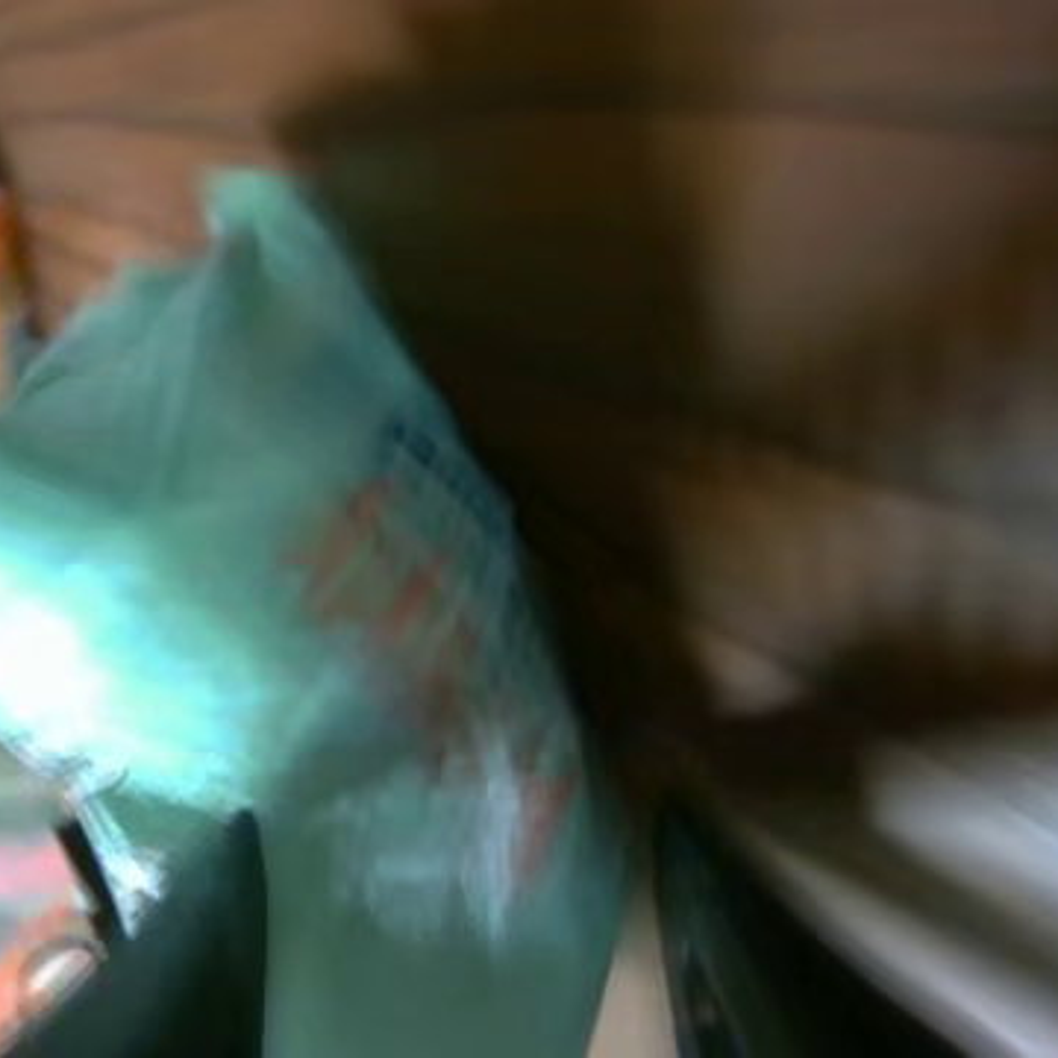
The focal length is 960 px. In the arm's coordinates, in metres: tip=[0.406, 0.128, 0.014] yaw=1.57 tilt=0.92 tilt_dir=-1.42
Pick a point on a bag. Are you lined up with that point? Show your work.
Bag: pixel (183, 559)
Going straight down, the gripper lands at: (430, 874)
Error right in the picture ≈ -0.024 m
Error up in the picture ≈ 0.028 m
Picture right, in the arm's axes = (cos(yaw), sin(yaw)) = (cos(1.57), sin(1.57)) = (0.001, 1.000)
Picture up, in the arm's axes = (-sin(yaw), cos(yaw)) = (-1.000, 0.001)
Move = error right · picture right + error up · picture up = -0.024 · (0.001, 1.000) + 0.028 · (-1.000, 0.001) = (-0.028, -0.024) m
New position = tip + move = (0.406, 0.128) + (-0.028, -0.024) = (0.378, 0.104) m
Length of the move = √((-0.028)² + (-0.024)²) = 0.037 m
Lined up (within 0.02 m)? 0.037 ≥ 0.02, so no
